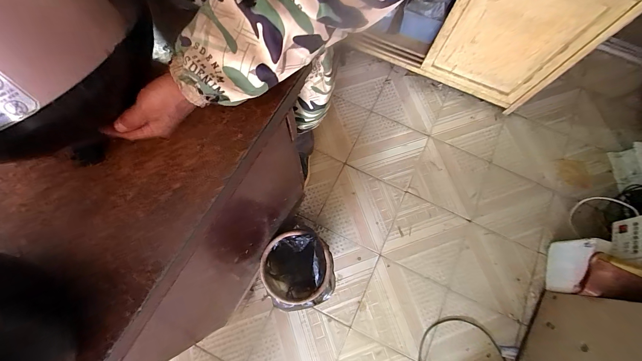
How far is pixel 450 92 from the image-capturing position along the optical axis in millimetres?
1231

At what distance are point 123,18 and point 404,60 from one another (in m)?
1.16

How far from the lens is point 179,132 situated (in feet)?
1.34

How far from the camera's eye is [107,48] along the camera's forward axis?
280 millimetres

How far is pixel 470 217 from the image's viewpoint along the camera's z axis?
3.596ft

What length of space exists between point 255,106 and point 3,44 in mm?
250

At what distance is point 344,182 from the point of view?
46.60 inches

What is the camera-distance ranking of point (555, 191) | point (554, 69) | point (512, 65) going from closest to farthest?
point (554, 69), point (512, 65), point (555, 191)

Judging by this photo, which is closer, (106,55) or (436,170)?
(106,55)

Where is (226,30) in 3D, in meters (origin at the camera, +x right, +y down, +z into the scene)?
(-0.107, -0.171, 0.318)

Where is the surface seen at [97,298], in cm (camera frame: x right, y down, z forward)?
(-27.2, 14.4, 34.1)

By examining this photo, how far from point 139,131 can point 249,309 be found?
894 mm

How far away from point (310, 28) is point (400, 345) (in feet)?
3.63

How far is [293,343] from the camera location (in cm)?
104.1

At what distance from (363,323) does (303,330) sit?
9.00 inches

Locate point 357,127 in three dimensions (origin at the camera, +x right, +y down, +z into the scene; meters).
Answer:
(0.161, -0.235, 1.247)

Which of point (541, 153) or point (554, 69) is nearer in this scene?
point (554, 69)

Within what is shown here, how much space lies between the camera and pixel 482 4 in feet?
2.90

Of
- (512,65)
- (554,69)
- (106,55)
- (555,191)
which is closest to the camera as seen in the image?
(106,55)

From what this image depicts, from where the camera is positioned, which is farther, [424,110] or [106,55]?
[424,110]

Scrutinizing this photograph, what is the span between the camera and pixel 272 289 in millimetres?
894

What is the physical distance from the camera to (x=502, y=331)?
103.7 centimetres

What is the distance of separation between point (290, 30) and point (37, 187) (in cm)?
40.1
